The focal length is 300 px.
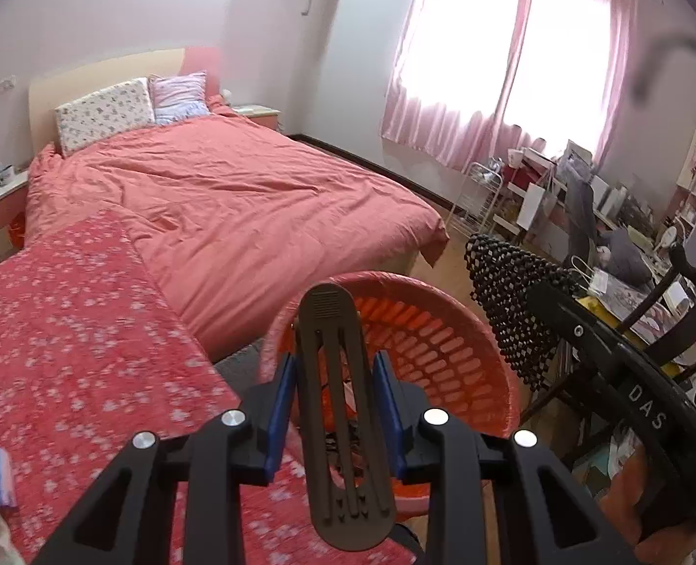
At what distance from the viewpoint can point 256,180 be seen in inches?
41.23

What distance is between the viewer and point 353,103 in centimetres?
243.3

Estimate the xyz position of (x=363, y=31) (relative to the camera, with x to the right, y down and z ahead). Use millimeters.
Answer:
(162, -2251, 2007)

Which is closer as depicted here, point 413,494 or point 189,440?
point 189,440

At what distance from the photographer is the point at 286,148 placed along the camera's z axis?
1372mm

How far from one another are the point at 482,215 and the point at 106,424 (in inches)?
92.90

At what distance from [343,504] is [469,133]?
2315 mm

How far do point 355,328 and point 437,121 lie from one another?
7.759ft

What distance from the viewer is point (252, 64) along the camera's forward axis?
1.989 metres

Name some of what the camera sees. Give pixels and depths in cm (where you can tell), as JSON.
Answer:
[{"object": "large bed", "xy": [248, 205], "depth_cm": 90.3}, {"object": "strap", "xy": [510, 302], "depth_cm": 15.4}, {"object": "orange slatted basket", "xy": [441, 345], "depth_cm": 38.6}, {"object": "counter", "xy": [58, 341]}]

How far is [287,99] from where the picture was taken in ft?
8.299

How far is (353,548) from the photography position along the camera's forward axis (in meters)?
0.077

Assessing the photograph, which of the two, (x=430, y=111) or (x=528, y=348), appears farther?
(x=430, y=111)

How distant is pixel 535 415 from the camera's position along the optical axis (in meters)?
0.997

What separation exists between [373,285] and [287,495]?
25.2 cm

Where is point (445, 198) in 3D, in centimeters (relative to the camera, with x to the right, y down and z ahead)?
(80.4, -69.3, 234.3)

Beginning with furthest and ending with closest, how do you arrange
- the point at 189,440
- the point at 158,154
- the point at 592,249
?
the point at 158,154 → the point at 592,249 → the point at 189,440

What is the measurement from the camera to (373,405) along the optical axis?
0.101 meters
